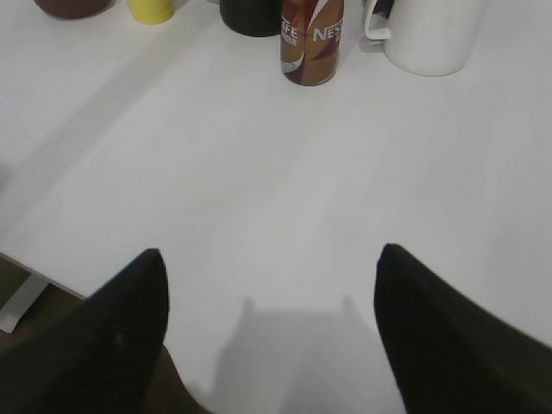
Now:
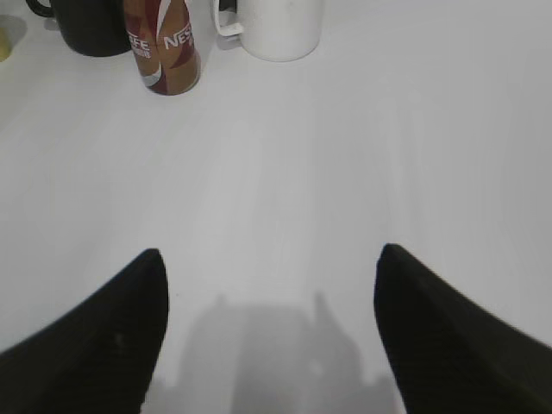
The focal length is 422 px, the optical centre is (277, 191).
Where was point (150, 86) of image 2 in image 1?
[286, 73]
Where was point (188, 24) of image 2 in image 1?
[340, 20]
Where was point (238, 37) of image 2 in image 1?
[382, 42]
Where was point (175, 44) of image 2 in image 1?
[323, 37]
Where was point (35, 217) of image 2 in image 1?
[160, 167]
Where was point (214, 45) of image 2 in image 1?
[356, 45]
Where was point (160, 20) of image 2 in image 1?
[317, 11]
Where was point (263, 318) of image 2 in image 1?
[339, 323]
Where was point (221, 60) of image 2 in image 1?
[359, 62]
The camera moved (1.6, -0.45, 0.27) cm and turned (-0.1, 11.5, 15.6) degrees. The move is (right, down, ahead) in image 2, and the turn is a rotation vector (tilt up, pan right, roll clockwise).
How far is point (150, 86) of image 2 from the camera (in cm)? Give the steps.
Match in image 1: (286, 73)
Lens distortion: small
Corrected for the turn = (286, 73) rotated by (0.1, -11.5, -15.6) degrees = (168, 83)
Disparity in x = 168 - 150 = 18 px
Pixels from centre = 168 - 277 = -109 px
Depth = (focal length · move right - pixels from centre · move ahead) / disparity = (422 · 1.6 - (-109) · 0.27) / 18 = (675.2 - (-29.43)) / 18 = 704.63 / 18 = 39.1 cm
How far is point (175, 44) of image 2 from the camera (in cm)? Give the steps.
Match in image 1: (323, 37)
Lens distortion: small
Corrected for the turn = (323, 37) rotated by (0.1, -11.5, -15.6) degrees = (195, 40)
Disparity in x = 195 - 175 = 20 px
Pixels from centre = 195 - 277 = -82 px
Depth = (focal length · move right - pixels from centre · move ahead) / disparity = (422 · 1.6 - (-82) · 0.27) / 20 = (675.2 - (-22.14)) / 20 = 697.34 / 20 = 34.9 cm
